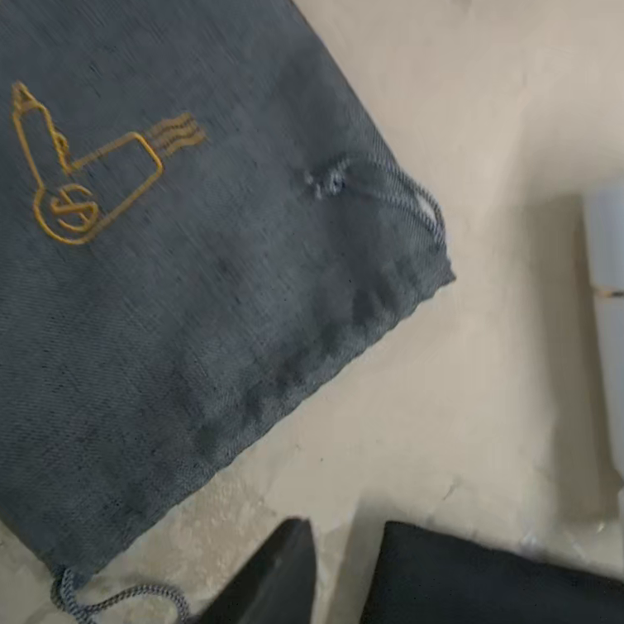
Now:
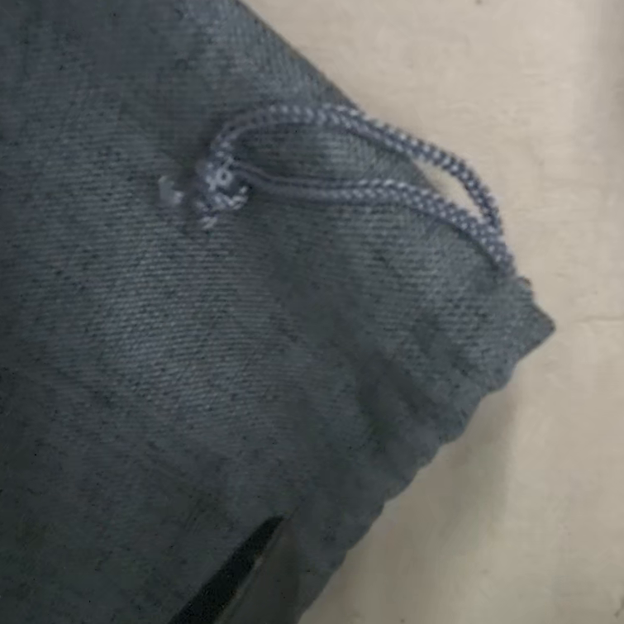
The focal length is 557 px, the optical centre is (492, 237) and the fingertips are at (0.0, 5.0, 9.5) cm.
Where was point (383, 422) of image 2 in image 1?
[364, 309]
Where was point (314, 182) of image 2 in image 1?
[375, 189]
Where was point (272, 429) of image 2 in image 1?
[300, 310]
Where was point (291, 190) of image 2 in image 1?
[364, 190]
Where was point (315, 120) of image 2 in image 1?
[384, 166]
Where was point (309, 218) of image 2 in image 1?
[367, 204]
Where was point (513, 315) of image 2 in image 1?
[440, 266]
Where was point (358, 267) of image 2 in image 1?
[382, 229]
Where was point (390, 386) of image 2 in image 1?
[374, 292]
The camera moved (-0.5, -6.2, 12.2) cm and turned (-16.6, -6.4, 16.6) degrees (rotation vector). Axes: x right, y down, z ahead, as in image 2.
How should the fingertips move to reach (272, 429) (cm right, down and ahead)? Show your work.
Same point in image 1: (300, 310)
Lens distortion: small
Without the rotation = (300, 310) rotated by (16.6, 6.4, -16.6) degrees = (373, 191)
Parallax in y = 191 - 429 = -238 px
Pixels from centre = 191 - 237 = -46 px
Depth = (focal length * move down - pixels from centre * move ahead) / parallax = (557 * (-6.2) - (-46) * 12.2) / (-238) = (-3453.4 - (-561.2)) / (-238) = -2892.2 / (-238) = 12.2 cm
Right of the camera ~ -4.8 cm
Down from the camera ~ 3.9 cm
Offset = (right, down, depth) - fingertips = (-4.8, 3.9, 12.2) - (0.0, 5.0, 9.5) = (-4.8, -1.1, 2.7) cm
Between the fingers? no
